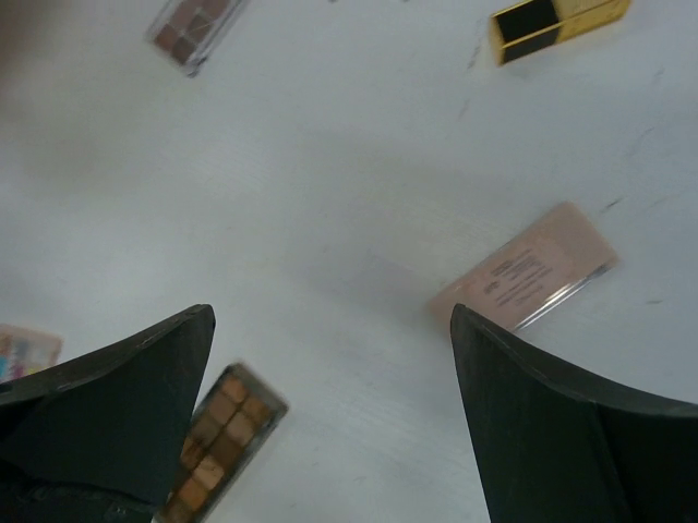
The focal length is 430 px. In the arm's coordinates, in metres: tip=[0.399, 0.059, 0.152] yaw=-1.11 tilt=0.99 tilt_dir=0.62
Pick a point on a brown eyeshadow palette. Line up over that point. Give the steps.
Brown eyeshadow palette: at (241, 411)
Going straight down, the gripper lands at: (387, 310)
Gap right in the picture ≈ -0.103 m
Gap up in the picture ≈ -0.072 m
Picture right, in the arm's axes = (cos(yaw), sin(yaw)) = (cos(-1.11), sin(-1.11)) = (0.445, -0.896)
Picture up, in the arm's axes = (-sin(yaw), cos(yaw)) = (0.896, 0.445)
Move = gap right · picture right + gap up · picture up = -0.103 · (0.445, -0.896) + (-0.072) · (0.896, 0.445) = (-0.110, 0.060) m
New position = tip + move = (0.399, 0.059) + (-0.110, 0.060) = (0.289, 0.119) m
Distance to move = √((-0.110)² + 0.060²) = 0.125 m
Lined up already (within 0.02 m)? 0.125 ≥ 0.02, so no
